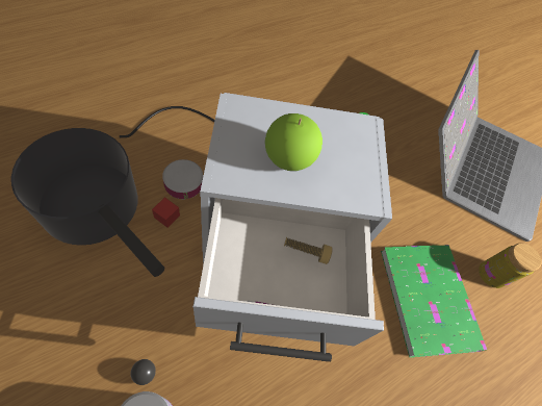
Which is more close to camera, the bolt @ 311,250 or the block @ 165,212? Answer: the bolt
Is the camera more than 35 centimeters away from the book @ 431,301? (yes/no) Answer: yes
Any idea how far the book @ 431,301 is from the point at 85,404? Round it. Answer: 65 centimeters
